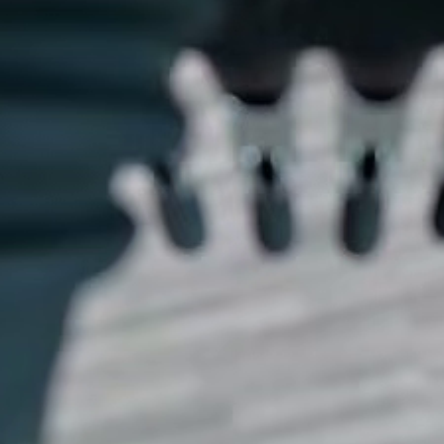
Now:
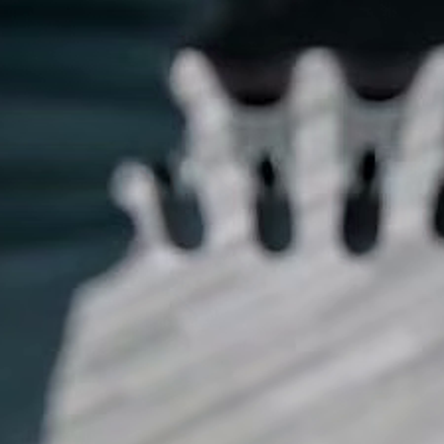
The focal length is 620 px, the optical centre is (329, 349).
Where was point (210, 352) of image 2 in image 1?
[138, 272]
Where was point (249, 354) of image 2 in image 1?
[169, 282]
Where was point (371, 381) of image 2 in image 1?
[260, 331]
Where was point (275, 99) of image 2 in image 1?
on the gripper
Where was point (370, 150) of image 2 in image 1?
on the gripper
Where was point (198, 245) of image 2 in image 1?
on the gripper
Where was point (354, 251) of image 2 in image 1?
on the gripper
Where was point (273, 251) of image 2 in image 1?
on the gripper
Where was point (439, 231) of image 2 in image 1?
on the gripper
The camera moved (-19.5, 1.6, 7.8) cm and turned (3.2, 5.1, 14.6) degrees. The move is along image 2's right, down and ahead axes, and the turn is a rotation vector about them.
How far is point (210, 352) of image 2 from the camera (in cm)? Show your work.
In image 1: (138, 272)
Lens distortion: small
With the camera's turn undone = (138, 272) rotated by (-3.2, -5.1, -14.6) degrees = (68, 364)
Disparity in x = 68 - 210 = -142 px
Pixels from centre = 68 - 329 = -261 px
Depth = (focal length · move right - pixels from centre · move ahead) / disparity = (620 · (-19.5) - (-261) · 7.8) / (-142) = (-12090 - (-2035.8)) / (-142) = -10054.2 / (-142) = 70.8 cm
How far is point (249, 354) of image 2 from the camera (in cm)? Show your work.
In image 1: (169, 282)
Lens distortion: small
With the camera's turn undone = (169, 282) rotated by (-3.2, -5.1, -14.6) degrees = (102, 366)
Disparity in x = 102 - 249 = -147 px
Pixels from centre = 102 - 329 = -227 px
Depth = (focal length · move right - pixels from centre · move ahead) / disparity = (620 · (-19.5) - (-227) · 7.8) / (-147) = (-12090 - (-1770.6)) / (-147) = -10319.4 / (-147) = 70.2 cm
